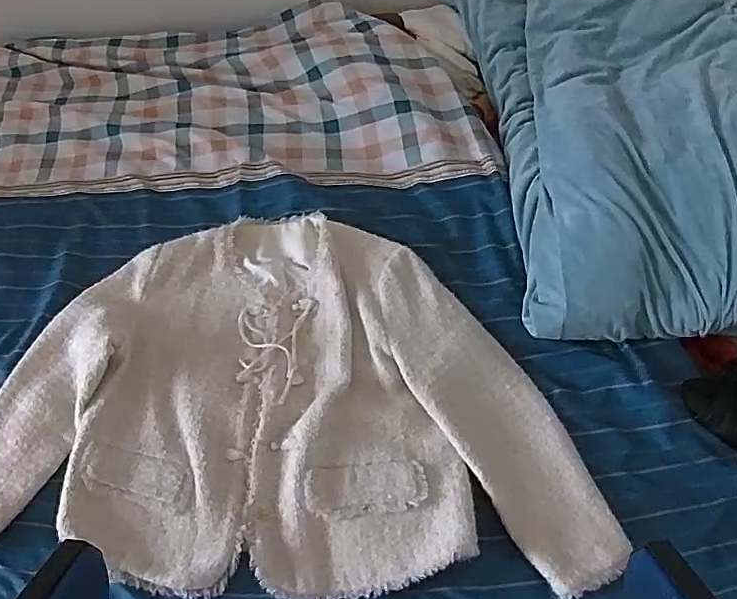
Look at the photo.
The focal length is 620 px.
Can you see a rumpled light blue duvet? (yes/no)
Yes.
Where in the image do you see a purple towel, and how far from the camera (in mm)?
No purple towel in view, so I can't say.
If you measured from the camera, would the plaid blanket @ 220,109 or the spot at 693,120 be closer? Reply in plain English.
The nearer one is the spot at 693,120.
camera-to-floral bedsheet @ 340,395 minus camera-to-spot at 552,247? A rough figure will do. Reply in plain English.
I don't see any floral bedsheet in this image.
